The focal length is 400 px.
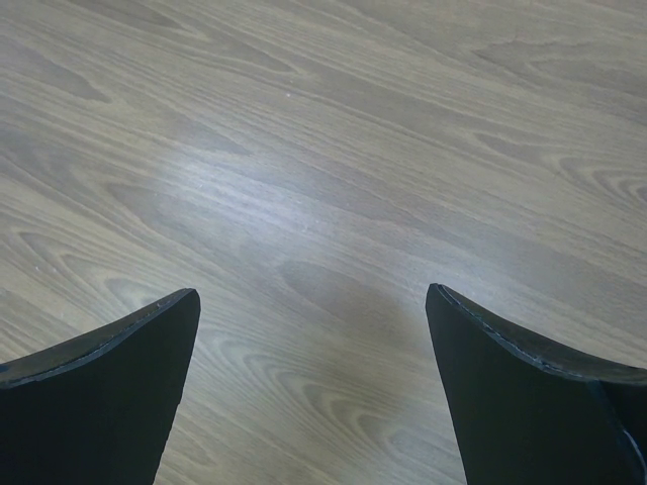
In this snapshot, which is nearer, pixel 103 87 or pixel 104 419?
pixel 104 419

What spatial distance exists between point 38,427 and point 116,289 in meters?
0.261

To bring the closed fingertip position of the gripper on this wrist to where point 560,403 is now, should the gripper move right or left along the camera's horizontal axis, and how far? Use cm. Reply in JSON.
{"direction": "right", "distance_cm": 4.4}

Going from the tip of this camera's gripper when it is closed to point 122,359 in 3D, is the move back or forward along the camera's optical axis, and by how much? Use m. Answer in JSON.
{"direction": "back", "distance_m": 0.055}

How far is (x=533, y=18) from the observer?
0.282 meters

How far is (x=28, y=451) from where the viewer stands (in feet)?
0.215

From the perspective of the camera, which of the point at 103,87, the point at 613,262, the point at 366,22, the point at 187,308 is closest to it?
the point at 187,308

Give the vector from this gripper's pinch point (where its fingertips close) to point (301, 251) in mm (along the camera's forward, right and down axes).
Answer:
(136, -12, -15)

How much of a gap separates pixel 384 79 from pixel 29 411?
0.288 metres

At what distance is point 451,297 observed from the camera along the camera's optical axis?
0.414 feet

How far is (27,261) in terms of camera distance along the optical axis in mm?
319

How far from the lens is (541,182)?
26.7 cm

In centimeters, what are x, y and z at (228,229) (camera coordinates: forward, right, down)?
(29.6, -7.1, -1.1)

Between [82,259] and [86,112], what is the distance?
0.403 ft

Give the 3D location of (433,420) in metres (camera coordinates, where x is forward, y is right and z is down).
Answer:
(0.257, 0.070, 0.114)

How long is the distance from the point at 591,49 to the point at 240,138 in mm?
257

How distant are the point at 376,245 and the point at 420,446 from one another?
0.441 feet

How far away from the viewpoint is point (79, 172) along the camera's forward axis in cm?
32.2

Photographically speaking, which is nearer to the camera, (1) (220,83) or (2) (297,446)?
(2) (297,446)

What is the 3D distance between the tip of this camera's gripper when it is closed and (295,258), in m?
0.138

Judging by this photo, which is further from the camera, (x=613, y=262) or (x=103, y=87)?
(x=103, y=87)

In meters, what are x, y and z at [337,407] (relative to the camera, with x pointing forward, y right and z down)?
(0.268, 0.008, 0.109)

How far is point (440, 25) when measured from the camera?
29.2 cm

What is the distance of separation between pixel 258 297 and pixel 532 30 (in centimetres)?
27.2

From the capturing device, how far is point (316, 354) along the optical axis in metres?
0.274

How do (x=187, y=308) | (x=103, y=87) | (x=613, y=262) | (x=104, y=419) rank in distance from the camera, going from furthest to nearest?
(x=103, y=87), (x=613, y=262), (x=187, y=308), (x=104, y=419)

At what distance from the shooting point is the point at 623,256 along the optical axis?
0.830ft
